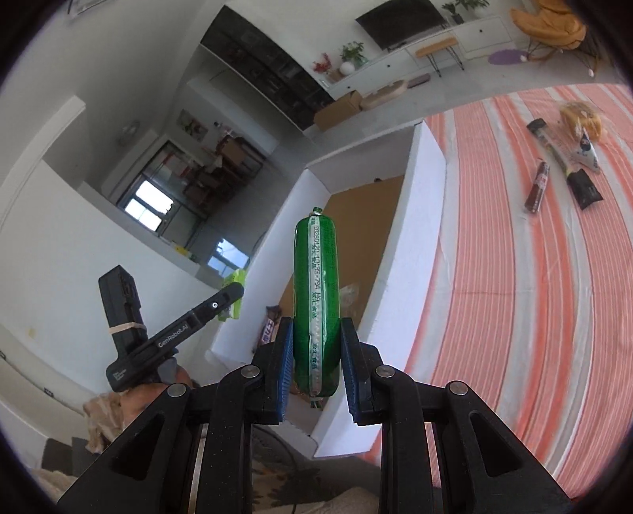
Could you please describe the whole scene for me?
A wide-angle, tilted view shows a black two-jawed gripper holding a shiny green package above an open white box with a brown bottom. To the right is a surface covered in a striped cloth with a few small packaged items on it. Behind are a pale living area with a television, plants and a tan armchair, and another room with windows.
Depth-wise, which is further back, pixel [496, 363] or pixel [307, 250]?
Pixel [496, 363]
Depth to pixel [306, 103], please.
112.4 inches
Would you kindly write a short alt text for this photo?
A black gripper holds a green wrapped item over an open white box beside a table in a home.
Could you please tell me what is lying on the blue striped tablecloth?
The striped cloth is actually red and white, not blue.
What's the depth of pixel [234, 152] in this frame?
148.5 inches
